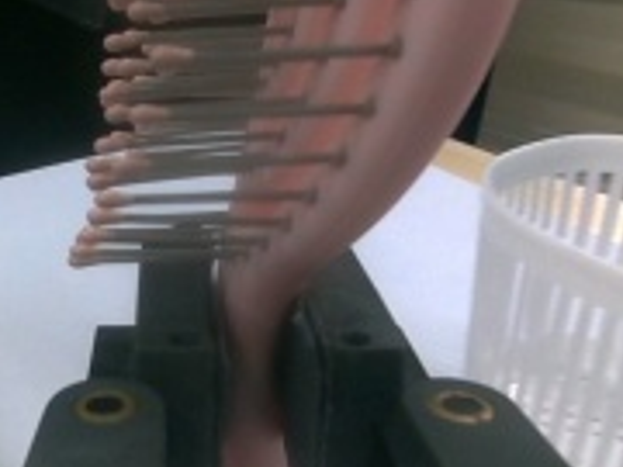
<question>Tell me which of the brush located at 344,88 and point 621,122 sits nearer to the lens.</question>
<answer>The brush located at 344,88</answer>
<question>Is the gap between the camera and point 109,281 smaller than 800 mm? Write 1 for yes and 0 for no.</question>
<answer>1</answer>
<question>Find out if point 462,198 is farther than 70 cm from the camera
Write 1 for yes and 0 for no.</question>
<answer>0</answer>
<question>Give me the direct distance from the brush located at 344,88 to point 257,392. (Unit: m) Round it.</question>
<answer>0.04 m</answer>
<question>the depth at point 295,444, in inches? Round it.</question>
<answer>3 in</answer>
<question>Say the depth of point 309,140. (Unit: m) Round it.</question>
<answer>0.07 m</answer>
